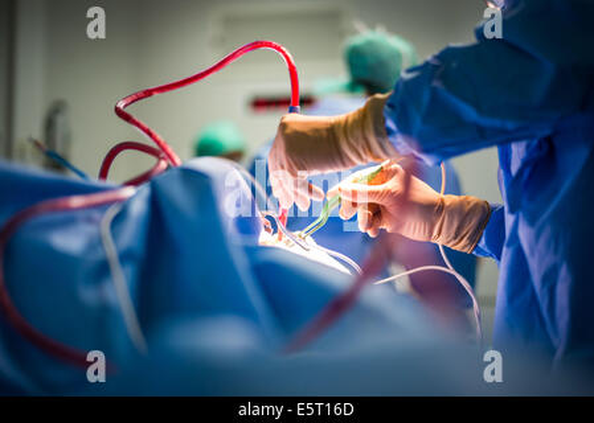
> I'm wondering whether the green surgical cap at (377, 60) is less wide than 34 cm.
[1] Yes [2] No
1
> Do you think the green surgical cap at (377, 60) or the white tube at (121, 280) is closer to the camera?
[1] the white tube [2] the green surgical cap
1
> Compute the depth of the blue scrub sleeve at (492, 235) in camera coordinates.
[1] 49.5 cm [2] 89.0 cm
2
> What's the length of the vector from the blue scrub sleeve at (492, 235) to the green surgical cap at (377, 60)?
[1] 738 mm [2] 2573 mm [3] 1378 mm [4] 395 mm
1
